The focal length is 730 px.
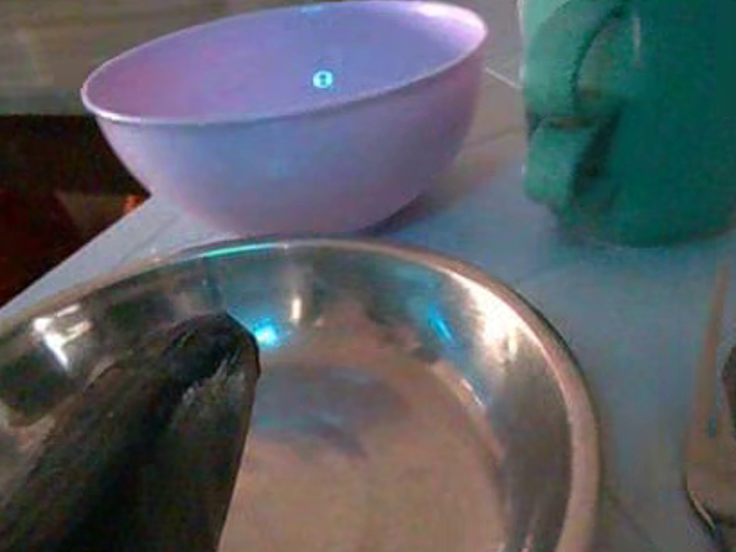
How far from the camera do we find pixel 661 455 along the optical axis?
158 mm

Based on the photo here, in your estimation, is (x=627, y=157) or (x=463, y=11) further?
(x=463, y=11)

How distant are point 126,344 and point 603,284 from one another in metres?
0.137

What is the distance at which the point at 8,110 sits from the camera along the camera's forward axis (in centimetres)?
53.0

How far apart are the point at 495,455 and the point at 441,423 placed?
0.018 meters

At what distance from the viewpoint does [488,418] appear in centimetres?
16.7

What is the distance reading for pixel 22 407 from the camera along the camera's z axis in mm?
187

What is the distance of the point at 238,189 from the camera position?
8.53 inches

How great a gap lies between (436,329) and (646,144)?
0.255ft

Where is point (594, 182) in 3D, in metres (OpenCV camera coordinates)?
(0.066, -0.027, 0.210)

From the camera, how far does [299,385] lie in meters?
0.195

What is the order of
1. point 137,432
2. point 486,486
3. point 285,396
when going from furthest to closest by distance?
point 285,396, point 486,486, point 137,432

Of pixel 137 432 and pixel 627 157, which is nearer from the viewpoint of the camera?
pixel 137 432

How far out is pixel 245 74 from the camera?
0.307 m

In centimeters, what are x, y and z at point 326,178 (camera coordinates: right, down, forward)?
(-1.1, -2.8, 21.3)

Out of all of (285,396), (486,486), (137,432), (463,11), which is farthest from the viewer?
(463,11)

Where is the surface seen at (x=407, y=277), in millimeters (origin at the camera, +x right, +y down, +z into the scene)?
(11, 1, 190)

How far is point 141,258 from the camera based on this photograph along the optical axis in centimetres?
28.4

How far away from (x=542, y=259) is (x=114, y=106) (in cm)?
15.3

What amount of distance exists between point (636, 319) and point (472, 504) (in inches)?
3.18

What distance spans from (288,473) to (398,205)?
10.0 centimetres

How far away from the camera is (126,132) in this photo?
221mm
